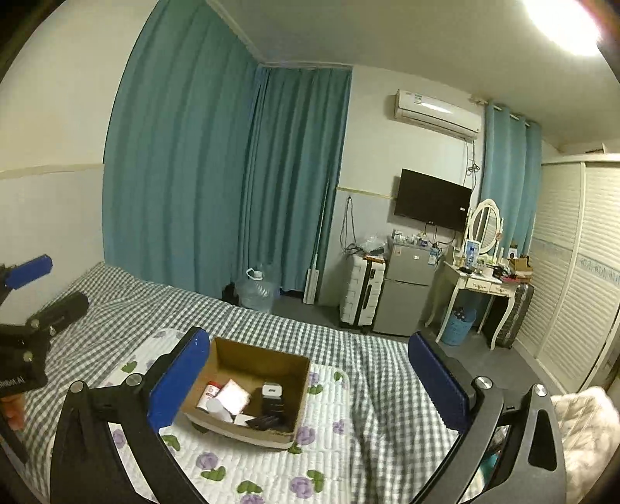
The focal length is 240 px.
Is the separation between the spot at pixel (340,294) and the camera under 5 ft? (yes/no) no
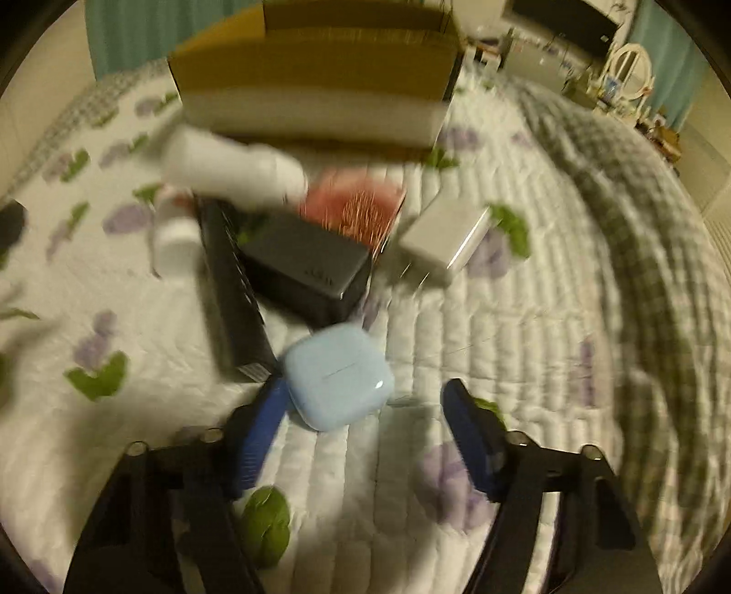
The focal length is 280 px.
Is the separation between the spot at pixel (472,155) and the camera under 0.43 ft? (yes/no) no
